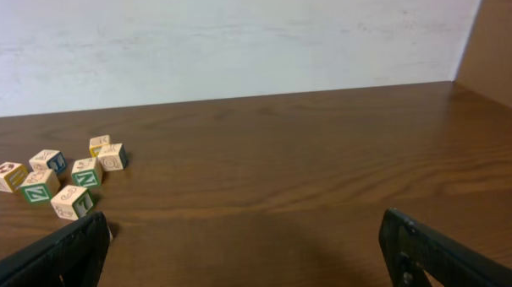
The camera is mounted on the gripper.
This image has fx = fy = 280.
nearest to the jaws — the animal block located at (7, 176) or the pale block located at (112, 155)?
pale block
